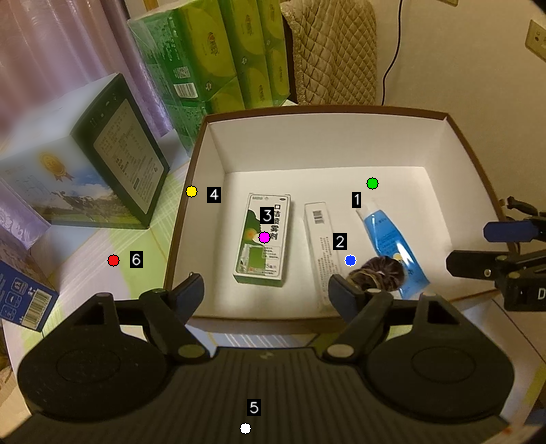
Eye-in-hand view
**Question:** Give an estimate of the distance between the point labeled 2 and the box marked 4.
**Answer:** 205 millimetres

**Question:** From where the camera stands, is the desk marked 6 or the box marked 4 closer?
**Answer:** The box

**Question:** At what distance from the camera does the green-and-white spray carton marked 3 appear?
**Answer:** 297 millimetres

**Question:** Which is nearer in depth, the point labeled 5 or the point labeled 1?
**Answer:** The point labeled 5

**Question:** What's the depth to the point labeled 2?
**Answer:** 302 millimetres

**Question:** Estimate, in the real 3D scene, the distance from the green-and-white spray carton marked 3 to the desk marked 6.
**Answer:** 240 millimetres

